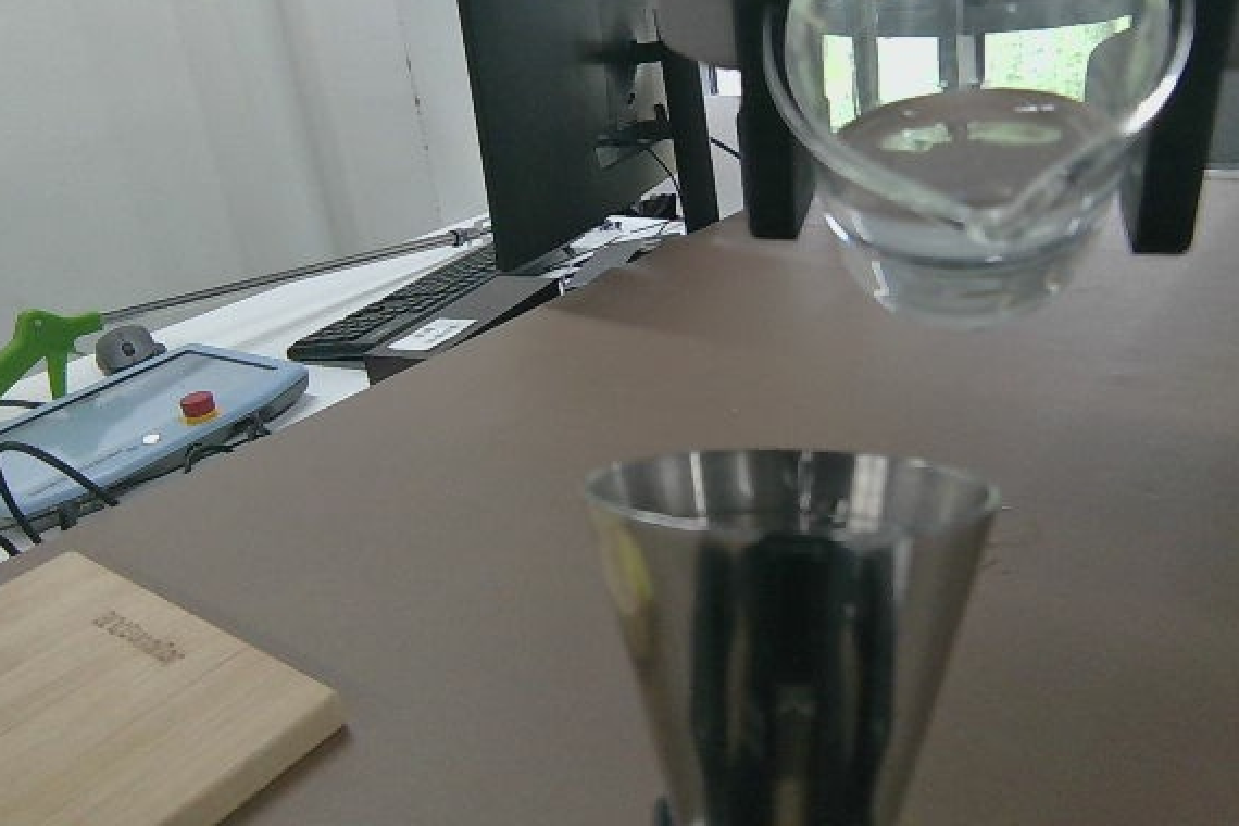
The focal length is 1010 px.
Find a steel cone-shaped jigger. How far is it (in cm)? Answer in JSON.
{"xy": [787, 585], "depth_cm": 10.0}
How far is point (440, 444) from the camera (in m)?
0.667
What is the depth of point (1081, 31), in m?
0.127
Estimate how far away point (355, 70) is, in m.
2.385
